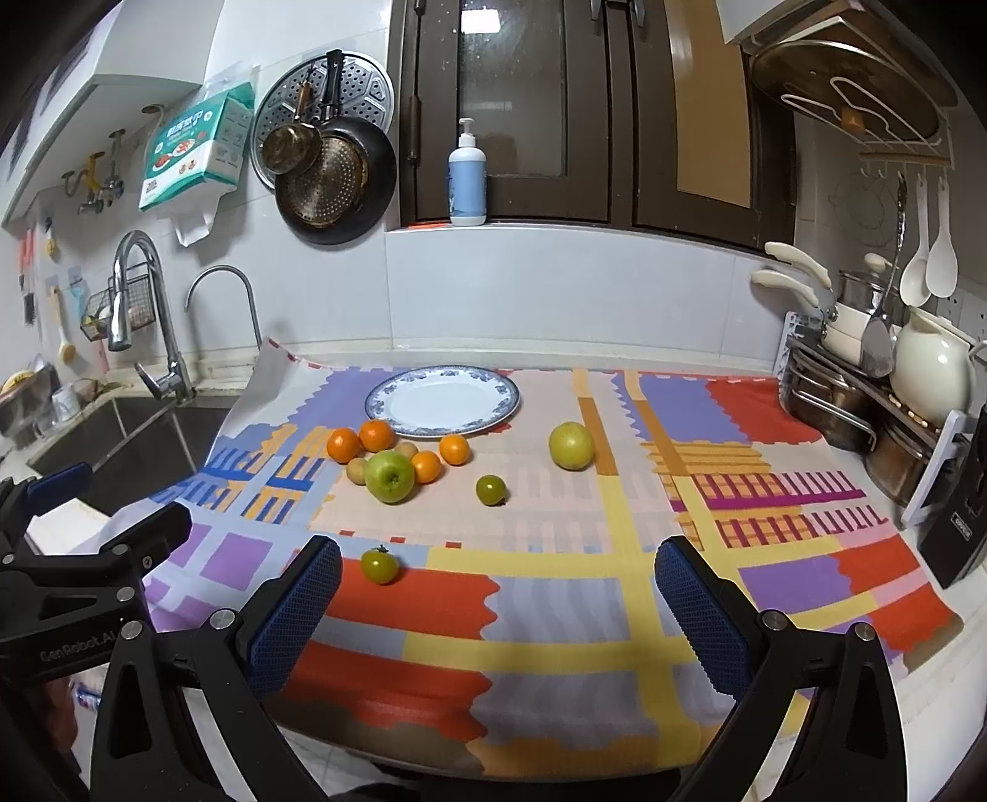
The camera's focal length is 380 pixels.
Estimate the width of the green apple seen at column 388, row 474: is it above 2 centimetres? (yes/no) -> yes
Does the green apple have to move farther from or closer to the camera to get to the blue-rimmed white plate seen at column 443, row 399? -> farther
